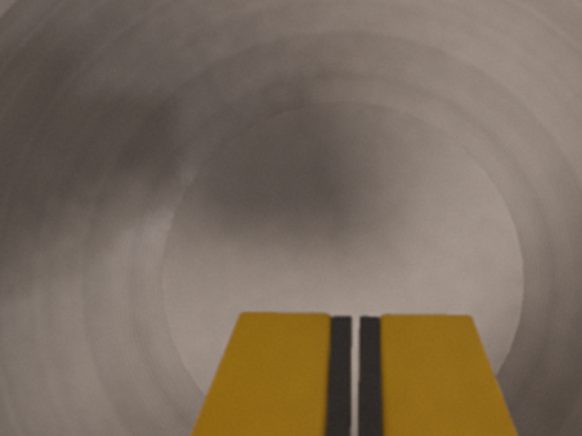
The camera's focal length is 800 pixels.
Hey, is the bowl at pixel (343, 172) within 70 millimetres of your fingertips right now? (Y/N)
Y
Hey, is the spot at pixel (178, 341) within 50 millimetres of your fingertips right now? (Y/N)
Y
